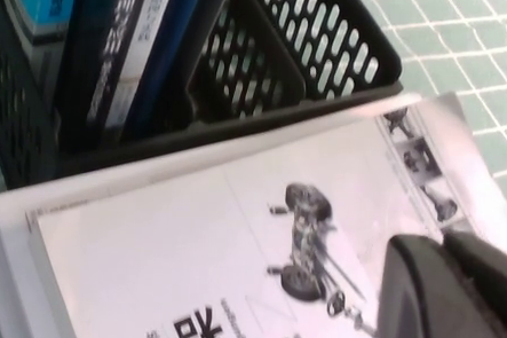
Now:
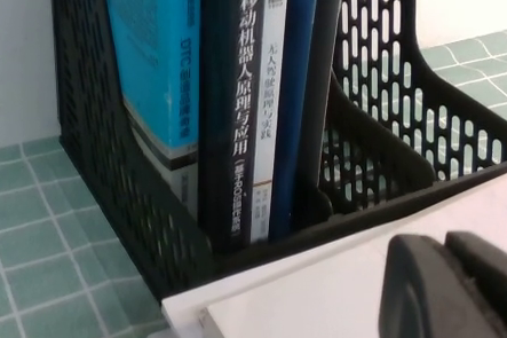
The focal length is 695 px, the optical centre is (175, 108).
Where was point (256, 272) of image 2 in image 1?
[102, 176]
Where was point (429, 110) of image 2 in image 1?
[323, 5]
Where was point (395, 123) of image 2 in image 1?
[286, 5]
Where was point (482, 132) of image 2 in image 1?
[364, 45]
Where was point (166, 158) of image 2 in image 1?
[29, 32]
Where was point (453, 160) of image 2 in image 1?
[328, 62]
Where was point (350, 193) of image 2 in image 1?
[222, 73]
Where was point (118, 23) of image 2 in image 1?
out of view
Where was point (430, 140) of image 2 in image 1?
[314, 34]
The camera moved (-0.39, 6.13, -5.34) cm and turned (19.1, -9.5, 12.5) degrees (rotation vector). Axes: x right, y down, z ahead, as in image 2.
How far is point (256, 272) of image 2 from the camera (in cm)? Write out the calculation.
Same point in image 1: (102, 176)
Lens distortion: small
Without the rotation = (102, 176) rotated by (-19.1, 9.5, -12.5) degrees = (261, 429)
Shift in y = 429 - 272 = 157 px
Pixels from centre = 429 - 108 = 321 px
Depth = (focal length · move down - pixels from centre · move ahead) / shift = (695 · 6.13 - 321 · (-5.34)) / 157 = (4260.35 - (-1714.14)) / 157 = 5974.49 / 157 = 38.1 cm
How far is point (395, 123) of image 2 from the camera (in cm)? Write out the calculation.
Same point in image 1: (286, 5)
Lens distortion: small
Without the rotation = (286, 5) rotated by (-19.1, 9.5, -12.5) degrees = (408, 202)
Shift in y = 202 - 123 = 79 px
Pixels from centre = 202 - 108 = 94 px
Depth = (focal length · move down - pixels from centre · move ahead) / shift = (695 · 6.13 - 94 · (-5.34)) / 79 = (4260.35 - (-501.96)) / 79 = 4762.31 / 79 = 60.3 cm
